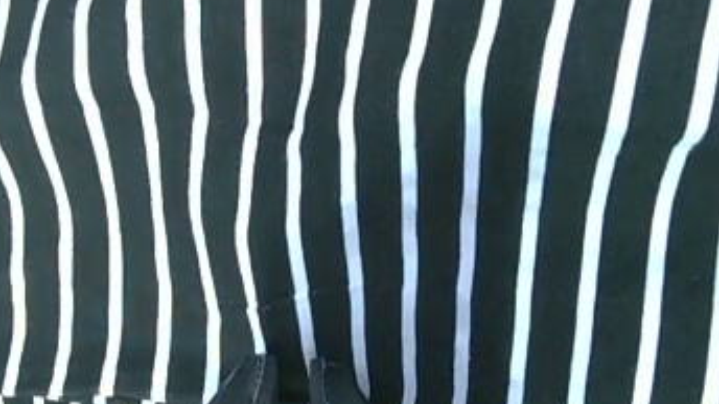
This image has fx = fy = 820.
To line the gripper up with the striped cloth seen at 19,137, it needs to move 54 mm to the left.
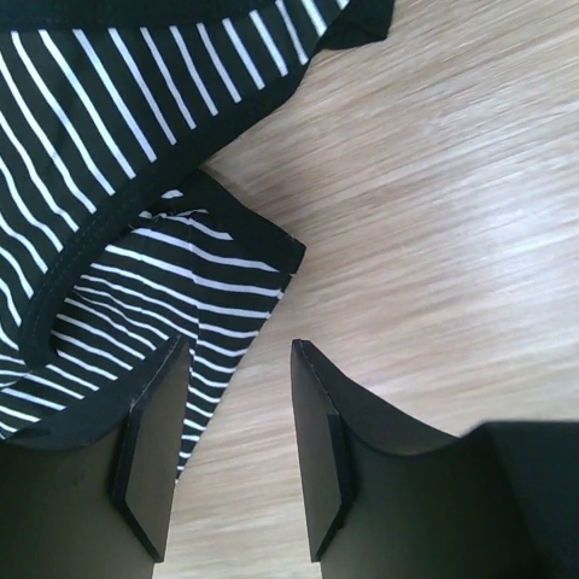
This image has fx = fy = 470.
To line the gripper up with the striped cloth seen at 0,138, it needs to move 81 mm to the left.
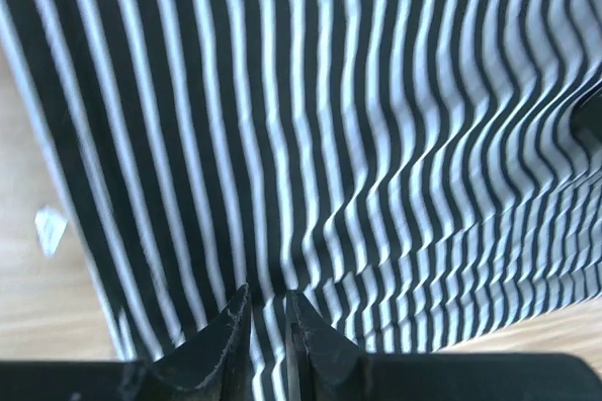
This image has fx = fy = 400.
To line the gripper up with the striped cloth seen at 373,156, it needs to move 40 mm to the right.
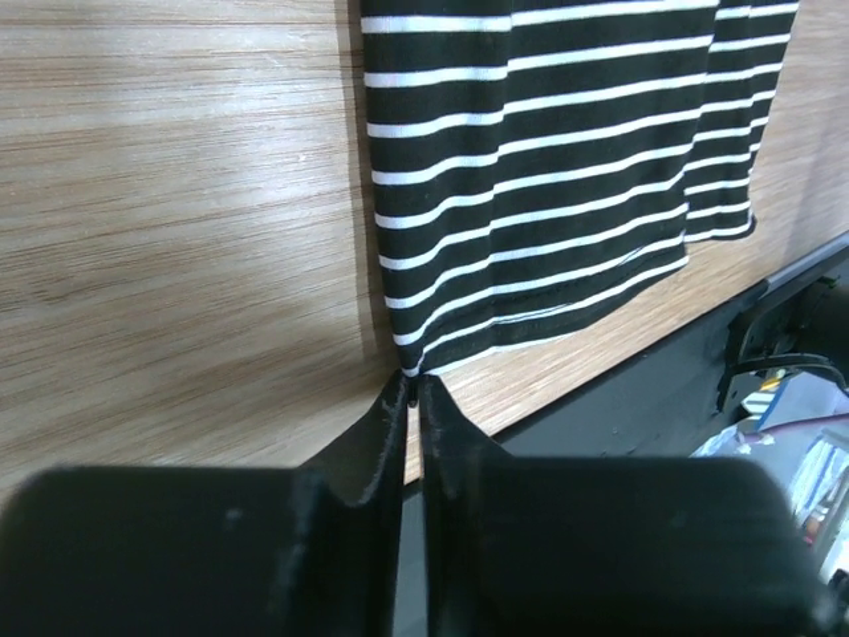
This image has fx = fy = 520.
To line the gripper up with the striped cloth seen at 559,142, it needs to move 42 mm to the right.
